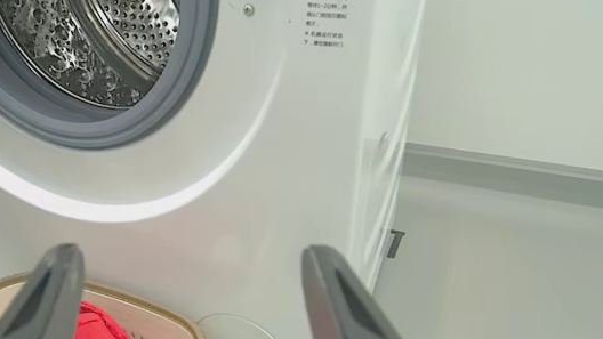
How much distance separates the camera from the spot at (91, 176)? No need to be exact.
55 centimetres
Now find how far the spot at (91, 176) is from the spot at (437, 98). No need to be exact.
66 centimetres
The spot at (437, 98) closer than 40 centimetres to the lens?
no
